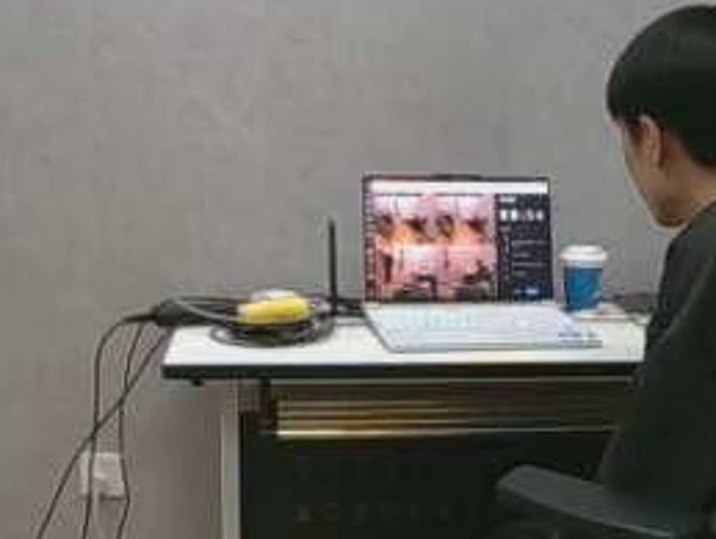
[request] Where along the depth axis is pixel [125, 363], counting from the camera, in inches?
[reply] That's 70.8 in.
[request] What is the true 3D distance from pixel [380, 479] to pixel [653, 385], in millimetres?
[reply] About 806 mm apart.
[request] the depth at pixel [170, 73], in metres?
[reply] It's 1.722 m away.
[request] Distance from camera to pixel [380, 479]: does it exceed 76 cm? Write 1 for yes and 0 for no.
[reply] 1
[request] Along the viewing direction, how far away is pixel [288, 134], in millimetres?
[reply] Pixel [288, 134] sits about 1752 mm away.
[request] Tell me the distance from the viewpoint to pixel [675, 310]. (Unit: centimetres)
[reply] 97.3 cm or so.
